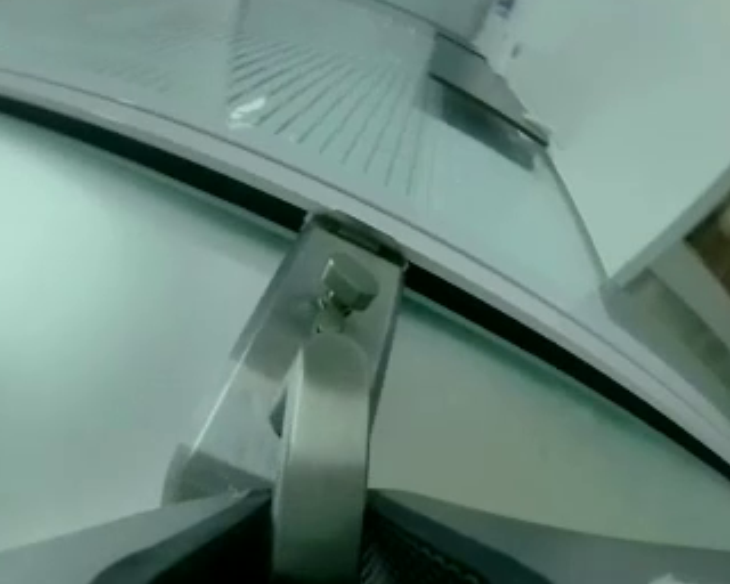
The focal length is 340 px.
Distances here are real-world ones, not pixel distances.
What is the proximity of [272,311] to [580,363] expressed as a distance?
0.784 ft

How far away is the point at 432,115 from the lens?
1.689 feet

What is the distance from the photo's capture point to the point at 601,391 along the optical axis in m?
0.264

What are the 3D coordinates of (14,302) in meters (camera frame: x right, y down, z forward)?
(-0.163, 0.001, 0.113)

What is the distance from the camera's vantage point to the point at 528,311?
0.771 ft

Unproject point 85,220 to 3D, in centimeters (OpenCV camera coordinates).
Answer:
(-15.8, -4.6, 15.8)

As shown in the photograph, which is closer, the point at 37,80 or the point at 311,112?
the point at 37,80

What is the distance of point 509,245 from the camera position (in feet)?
1.091

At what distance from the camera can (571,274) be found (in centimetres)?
35.6

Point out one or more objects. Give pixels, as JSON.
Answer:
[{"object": "handle", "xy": [320, 414]}]

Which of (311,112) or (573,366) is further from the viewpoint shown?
(311,112)

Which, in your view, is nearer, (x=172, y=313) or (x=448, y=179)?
(x=172, y=313)

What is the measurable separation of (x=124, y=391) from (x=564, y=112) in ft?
2.205

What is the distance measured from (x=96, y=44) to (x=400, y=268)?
0.453 meters

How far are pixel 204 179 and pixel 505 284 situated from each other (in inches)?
8.42

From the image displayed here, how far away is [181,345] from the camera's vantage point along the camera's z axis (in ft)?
0.464

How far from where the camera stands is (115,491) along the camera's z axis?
0.303 ft

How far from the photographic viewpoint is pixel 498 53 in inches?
39.02
